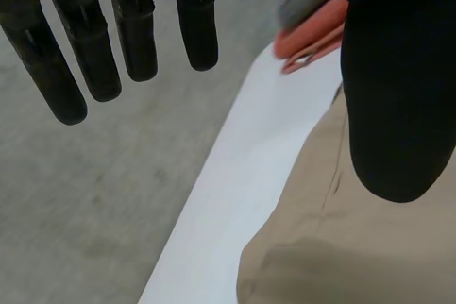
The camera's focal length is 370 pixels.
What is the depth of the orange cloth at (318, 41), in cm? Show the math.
Physical size ≈ 6.2 cm
Opposite edges: (305, 21), (326, 54)
Size in pixels = √((326 - 305)² + (54 - 21)²) = 39 px
Depth = focal length × physical size / size in pixels = 370 × 6.2 / 39 = 58.8 cm
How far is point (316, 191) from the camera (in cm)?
39.3
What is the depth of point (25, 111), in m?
0.622
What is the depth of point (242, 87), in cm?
88.7
